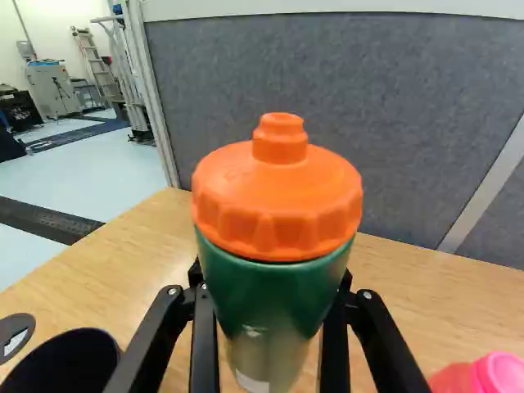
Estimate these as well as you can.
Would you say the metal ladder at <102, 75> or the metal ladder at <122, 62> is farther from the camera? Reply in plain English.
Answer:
My answer is the metal ladder at <102, 75>.
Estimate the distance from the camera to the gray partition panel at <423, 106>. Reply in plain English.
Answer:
Roughly 38.0 cm from the viewpoint.
